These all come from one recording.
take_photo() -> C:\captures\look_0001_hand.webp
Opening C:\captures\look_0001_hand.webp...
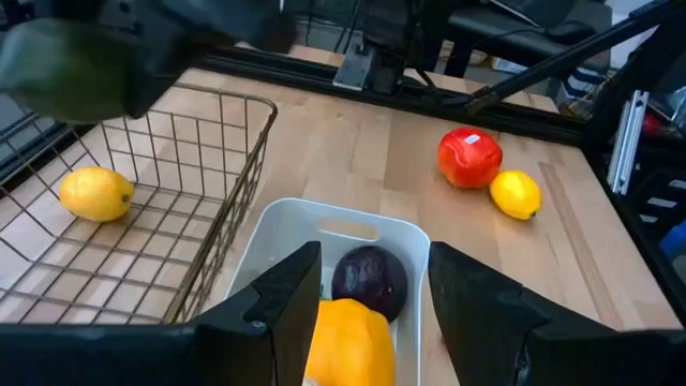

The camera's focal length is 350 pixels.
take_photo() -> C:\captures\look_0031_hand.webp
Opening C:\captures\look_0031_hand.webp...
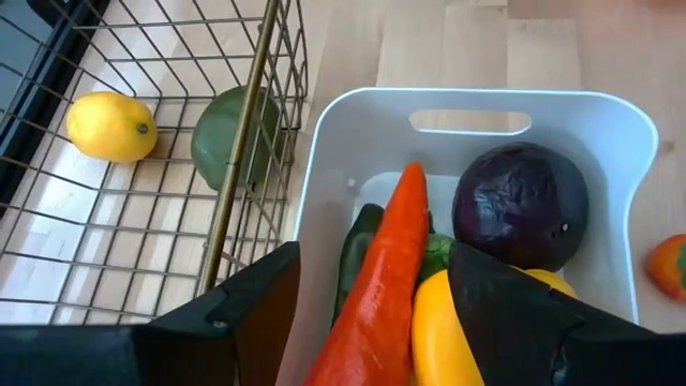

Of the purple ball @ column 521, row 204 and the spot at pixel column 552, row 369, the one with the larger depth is the purple ball @ column 521, row 204.
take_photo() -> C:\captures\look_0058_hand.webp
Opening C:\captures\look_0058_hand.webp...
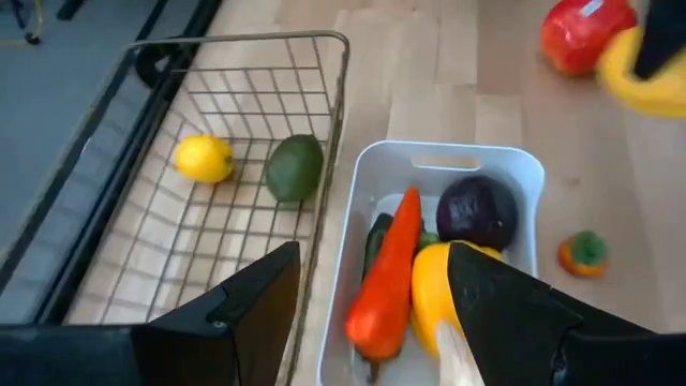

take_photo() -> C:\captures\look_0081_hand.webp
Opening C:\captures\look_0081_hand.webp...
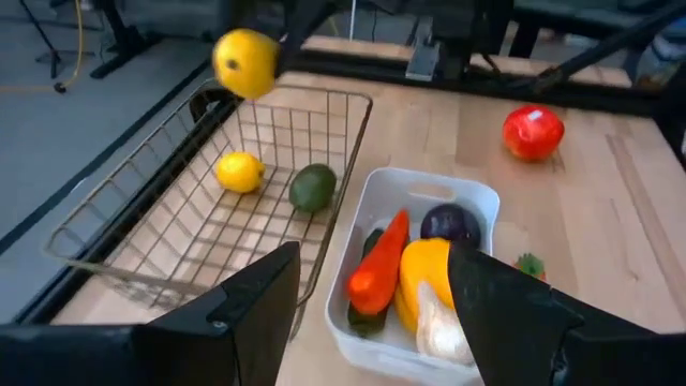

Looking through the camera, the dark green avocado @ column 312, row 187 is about 16.3 inches away.
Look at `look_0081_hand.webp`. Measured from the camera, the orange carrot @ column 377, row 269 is 11.9 inches away.
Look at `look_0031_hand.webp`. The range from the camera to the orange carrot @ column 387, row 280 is 5.9 inches.
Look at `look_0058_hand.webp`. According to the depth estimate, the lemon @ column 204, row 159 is 13.6 inches from the camera.
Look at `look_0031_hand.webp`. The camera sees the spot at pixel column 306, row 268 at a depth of 6.0 inches.
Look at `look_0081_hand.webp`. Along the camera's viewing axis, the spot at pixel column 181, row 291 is 9.6 inches out.
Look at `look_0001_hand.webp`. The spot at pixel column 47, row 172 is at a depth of 14.9 inches.
